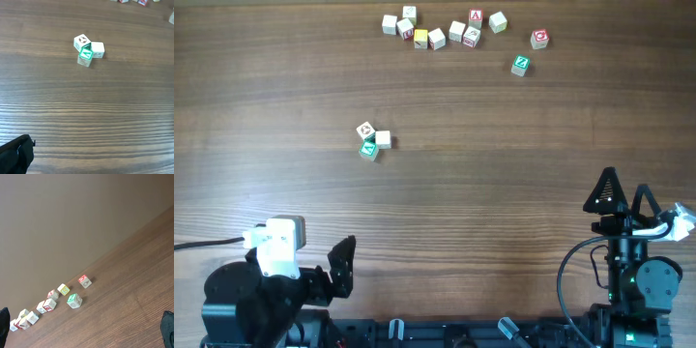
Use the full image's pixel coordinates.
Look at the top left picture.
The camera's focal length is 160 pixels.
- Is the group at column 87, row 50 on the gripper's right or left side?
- Left
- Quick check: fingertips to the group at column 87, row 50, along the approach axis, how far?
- 308 millimetres
